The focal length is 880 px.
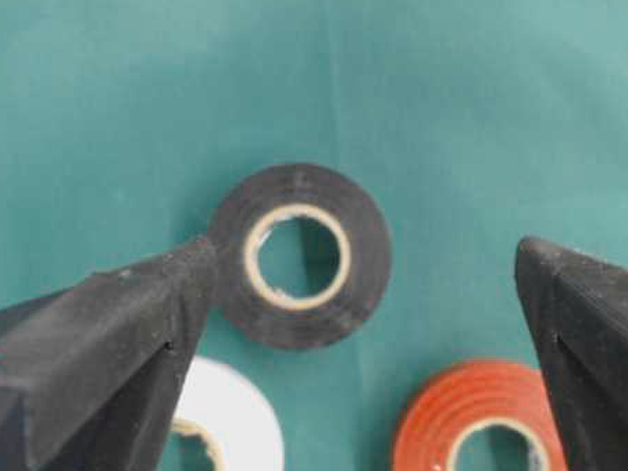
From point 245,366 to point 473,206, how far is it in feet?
0.346

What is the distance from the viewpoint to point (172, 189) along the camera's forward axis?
0.338 m

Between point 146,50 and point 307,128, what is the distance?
6.8 cm

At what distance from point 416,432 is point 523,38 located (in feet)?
0.508

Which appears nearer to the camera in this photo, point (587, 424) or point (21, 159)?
point (587, 424)

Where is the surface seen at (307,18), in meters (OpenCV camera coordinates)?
(-0.002, -0.083, 0.339)

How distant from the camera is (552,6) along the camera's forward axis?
338 millimetres

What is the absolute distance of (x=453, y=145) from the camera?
336 mm

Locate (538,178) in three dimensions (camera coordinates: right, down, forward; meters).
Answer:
(0.086, -0.022, 0.335)

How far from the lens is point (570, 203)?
335 millimetres

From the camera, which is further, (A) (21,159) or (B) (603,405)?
(A) (21,159)

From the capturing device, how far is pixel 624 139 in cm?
33.5

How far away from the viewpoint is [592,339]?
0.374 feet

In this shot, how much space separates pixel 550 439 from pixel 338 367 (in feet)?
0.267

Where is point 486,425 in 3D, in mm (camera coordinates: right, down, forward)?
(65, 71, 330)

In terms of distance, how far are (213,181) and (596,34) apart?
0.158 m

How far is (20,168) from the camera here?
1.112 ft

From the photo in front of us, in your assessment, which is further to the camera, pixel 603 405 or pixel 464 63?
pixel 464 63

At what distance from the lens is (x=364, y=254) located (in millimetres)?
318

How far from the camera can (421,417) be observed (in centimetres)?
31.4

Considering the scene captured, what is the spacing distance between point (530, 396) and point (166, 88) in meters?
0.177
